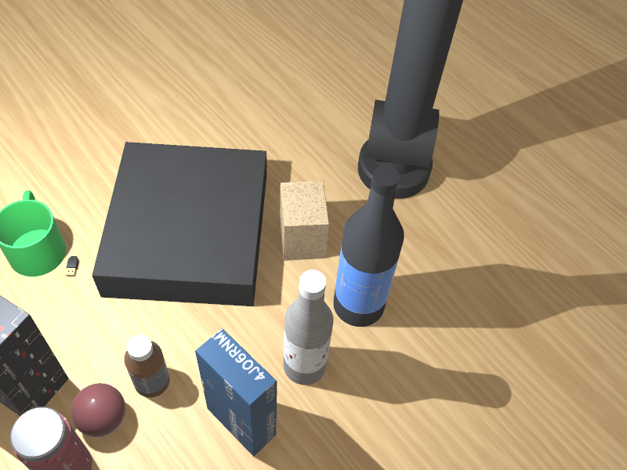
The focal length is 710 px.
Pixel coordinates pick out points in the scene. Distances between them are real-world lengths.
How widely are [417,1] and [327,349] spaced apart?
44.3cm

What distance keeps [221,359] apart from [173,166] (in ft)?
1.33

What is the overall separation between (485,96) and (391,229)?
552 mm

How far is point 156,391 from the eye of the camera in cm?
93.7

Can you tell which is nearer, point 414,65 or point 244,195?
point 414,65

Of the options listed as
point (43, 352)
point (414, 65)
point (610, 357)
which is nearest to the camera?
point (43, 352)

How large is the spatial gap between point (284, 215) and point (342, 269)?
0.445 ft

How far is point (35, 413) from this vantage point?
2.588 feet

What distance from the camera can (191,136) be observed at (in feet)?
3.96

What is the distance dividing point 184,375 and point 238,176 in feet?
1.02

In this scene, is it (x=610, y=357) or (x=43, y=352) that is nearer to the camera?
(x=43, y=352)

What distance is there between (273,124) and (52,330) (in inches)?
19.71

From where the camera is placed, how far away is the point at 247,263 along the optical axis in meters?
1.00

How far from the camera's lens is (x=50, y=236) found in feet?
3.30

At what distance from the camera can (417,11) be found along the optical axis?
0.85 m

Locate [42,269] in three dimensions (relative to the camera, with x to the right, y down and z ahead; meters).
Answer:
(-0.394, 0.050, 1.034)

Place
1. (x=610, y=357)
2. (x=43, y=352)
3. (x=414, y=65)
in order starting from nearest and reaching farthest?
(x=43, y=352) → (x=414, y=65) → (x=610, y=357)

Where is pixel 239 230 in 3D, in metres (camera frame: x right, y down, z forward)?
(-0.107, -0.006, 1.029)

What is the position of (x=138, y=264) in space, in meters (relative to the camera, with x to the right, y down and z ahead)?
(-0.244, 0.041, 0.990)

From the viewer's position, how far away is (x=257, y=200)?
106.2cm

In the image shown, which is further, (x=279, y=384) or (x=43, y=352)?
(x=279, y=384)

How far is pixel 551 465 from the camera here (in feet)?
3.03

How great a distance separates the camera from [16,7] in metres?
1.37
